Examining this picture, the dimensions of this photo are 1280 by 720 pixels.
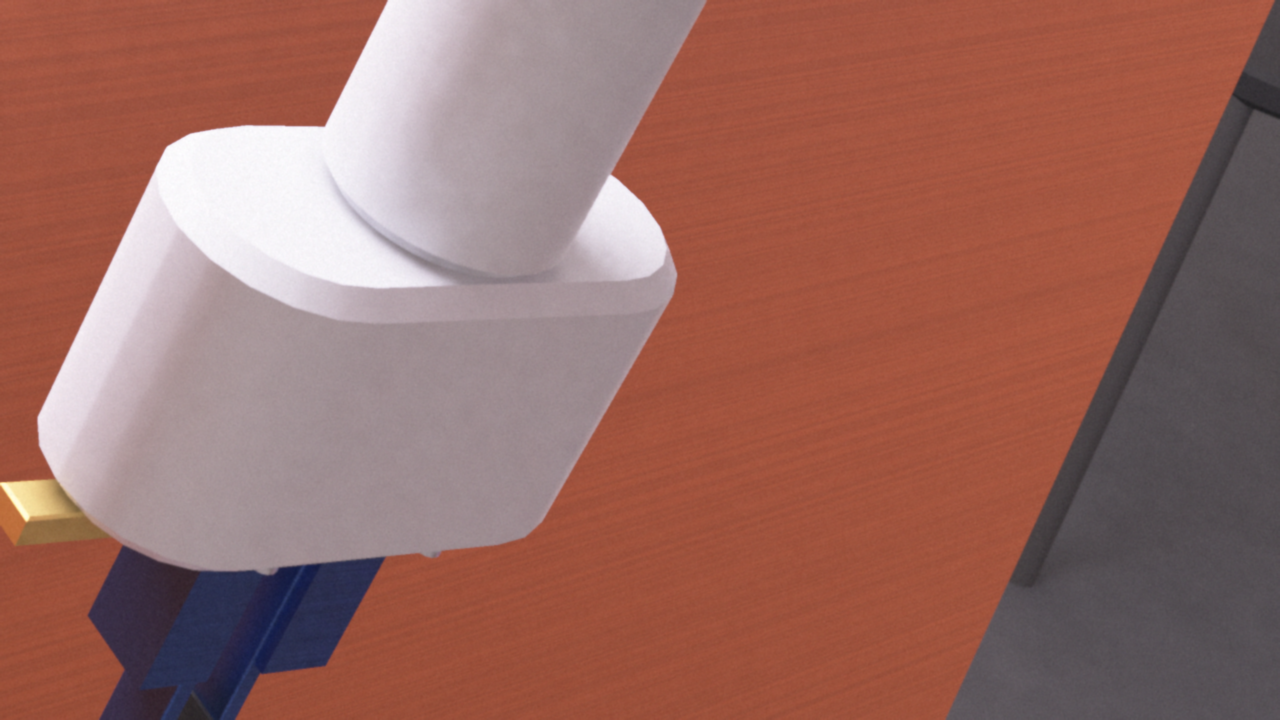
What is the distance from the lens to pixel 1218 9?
97.8 centimetres

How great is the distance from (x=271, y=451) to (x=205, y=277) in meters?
0.030

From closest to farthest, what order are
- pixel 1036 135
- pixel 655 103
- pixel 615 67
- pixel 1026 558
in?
pixel 615 67 → pixel 655 103 → pixel 1036 135 → pixel 1026 558

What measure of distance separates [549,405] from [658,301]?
0.078 feet

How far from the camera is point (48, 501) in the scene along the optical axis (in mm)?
519

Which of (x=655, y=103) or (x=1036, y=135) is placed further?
(x=1036, y=135)

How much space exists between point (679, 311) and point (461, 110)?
0.353 m

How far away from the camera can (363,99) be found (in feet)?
1.667

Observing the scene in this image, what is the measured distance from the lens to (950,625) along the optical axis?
3.541 ft

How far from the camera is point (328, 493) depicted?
52.0 centimetres

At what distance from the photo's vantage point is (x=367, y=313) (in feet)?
1.632

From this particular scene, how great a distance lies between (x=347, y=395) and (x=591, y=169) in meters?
0.049

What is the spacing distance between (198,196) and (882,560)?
542 mm

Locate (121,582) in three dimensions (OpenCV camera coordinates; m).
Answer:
(-0.083, 0.036, 0.555)

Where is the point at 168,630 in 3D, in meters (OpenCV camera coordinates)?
(-0.075, 0.043, 0.547)

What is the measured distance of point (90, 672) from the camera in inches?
29.33

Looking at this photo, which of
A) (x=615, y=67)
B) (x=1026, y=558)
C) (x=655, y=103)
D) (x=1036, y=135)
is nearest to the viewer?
(x=615, y=67)

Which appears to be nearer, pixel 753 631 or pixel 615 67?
pixel 615 67

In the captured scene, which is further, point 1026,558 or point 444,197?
point 1026,558

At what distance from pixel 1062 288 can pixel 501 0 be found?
1.756 ft

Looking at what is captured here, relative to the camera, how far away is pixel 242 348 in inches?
19.52

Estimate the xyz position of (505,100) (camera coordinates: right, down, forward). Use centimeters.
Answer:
(-1.9, -3.7, 49.4)

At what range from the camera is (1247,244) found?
11.330ft
